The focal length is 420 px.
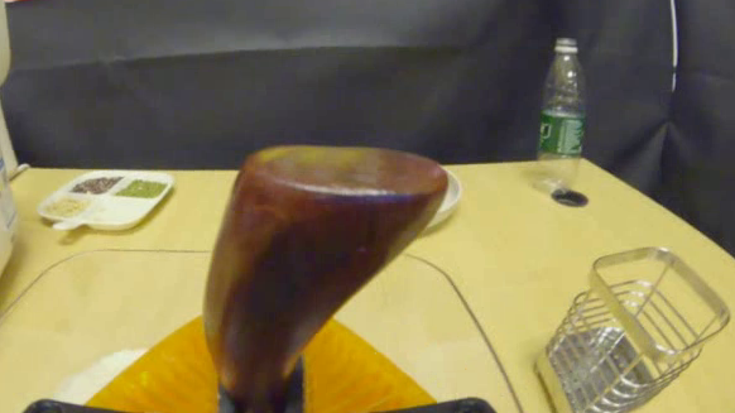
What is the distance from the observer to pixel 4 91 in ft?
1.549

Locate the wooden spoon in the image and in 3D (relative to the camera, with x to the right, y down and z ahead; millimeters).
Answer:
(306,255), at (-10, 9, 67)

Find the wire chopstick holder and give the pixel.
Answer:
[628, 336]

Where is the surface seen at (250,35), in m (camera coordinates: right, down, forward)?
(-0.177, -0.309, 0.575)

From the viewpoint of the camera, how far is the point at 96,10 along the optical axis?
47.8 centimetres

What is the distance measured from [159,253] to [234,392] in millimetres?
311

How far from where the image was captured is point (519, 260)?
0.382m

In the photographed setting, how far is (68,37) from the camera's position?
48.1 cm

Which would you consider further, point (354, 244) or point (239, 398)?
point (239, 398)

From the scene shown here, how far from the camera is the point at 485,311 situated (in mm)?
313

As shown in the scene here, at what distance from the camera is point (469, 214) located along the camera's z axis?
474 mm

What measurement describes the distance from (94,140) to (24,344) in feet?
1.674

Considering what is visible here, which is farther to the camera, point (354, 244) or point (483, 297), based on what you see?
point (483, 297)

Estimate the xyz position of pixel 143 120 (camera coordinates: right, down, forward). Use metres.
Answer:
(-0.374, -0.160, 0.591)

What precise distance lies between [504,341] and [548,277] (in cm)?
10.8

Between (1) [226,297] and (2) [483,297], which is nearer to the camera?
(1) [226,297]

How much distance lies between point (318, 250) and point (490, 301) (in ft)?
0.970

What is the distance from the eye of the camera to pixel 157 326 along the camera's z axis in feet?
0.862

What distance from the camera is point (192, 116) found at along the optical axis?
2.005ft
